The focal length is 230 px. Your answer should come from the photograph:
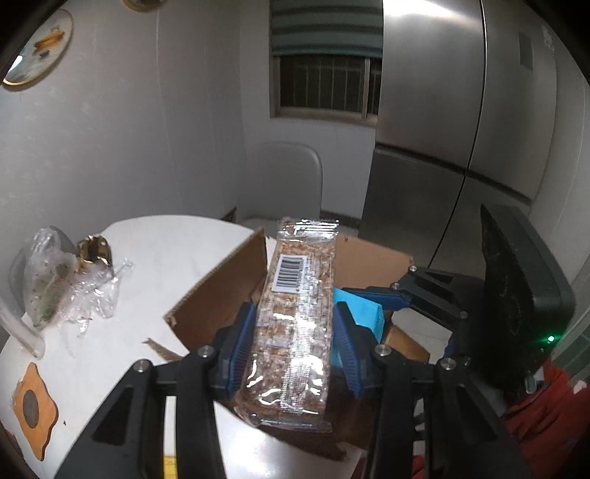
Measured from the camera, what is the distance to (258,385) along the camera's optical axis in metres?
0.10

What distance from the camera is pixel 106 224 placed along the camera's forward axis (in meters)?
0.86

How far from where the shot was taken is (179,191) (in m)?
1.30

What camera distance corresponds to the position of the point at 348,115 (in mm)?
1481

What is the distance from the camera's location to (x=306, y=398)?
91mm

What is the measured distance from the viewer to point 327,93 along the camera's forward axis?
1442 millimetres

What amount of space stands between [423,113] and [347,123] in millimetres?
912

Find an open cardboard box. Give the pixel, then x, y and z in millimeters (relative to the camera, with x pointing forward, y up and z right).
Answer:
(221, 294), at (196, -42, -67)

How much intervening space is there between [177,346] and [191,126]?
139.2cm

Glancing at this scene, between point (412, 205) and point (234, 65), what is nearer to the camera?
point (412, 205)

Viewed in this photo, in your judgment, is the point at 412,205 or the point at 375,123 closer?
the point at 412,205

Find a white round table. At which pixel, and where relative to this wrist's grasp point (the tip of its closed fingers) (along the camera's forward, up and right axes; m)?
(177, 251), offset (0.349, 0.030, -0.273)

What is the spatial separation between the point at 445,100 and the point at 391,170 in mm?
397

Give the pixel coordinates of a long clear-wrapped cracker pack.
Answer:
(295, 313)

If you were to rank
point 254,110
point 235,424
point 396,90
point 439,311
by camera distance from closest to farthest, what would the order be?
point 439,311 → point 235,424 → point 396,90 → point 254,110

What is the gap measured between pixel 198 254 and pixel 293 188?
64.6 centimetres

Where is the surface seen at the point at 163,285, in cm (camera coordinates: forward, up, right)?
(39.9, -7.3, -26.4)

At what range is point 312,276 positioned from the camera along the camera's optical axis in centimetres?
14.1

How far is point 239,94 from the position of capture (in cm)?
148.0

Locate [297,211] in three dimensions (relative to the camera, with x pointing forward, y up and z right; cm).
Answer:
(106.3, 17.8, 1.4)
